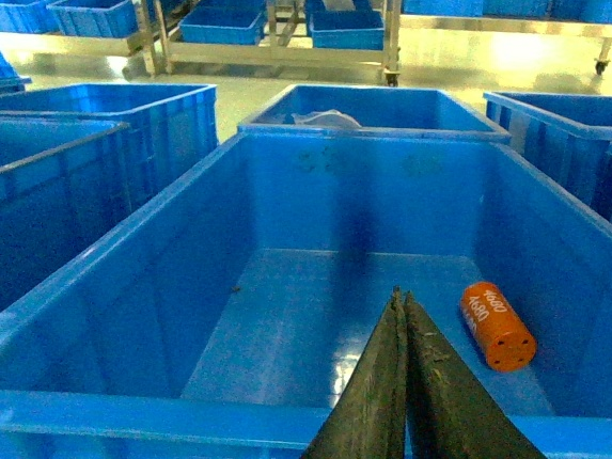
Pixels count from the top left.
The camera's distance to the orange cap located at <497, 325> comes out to thirty-seven centimetres.
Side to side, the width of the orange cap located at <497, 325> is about four centimetres.
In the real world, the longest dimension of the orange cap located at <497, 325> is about nine centimetres.
